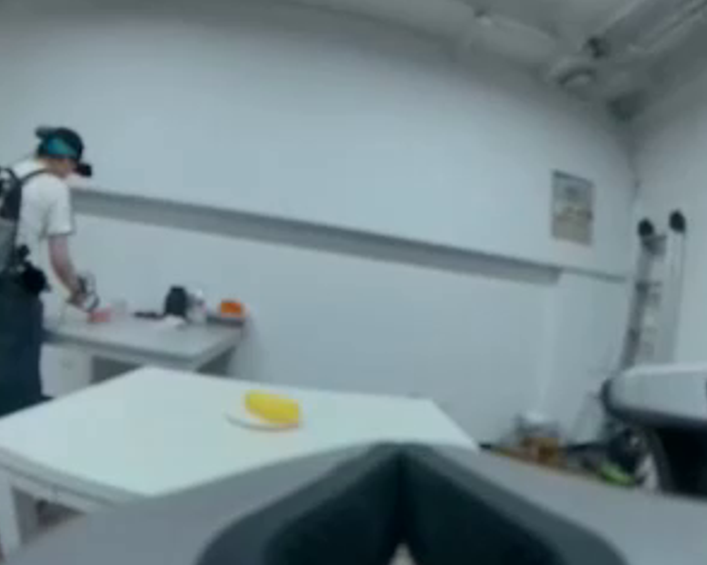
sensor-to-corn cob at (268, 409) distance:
73 centimeters
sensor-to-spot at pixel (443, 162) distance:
235 centimeters
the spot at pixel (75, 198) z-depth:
215 centimeters
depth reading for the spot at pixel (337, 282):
235 centimeters
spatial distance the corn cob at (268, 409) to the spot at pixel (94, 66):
276 centimeters
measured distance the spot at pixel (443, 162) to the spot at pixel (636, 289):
184 centimeters
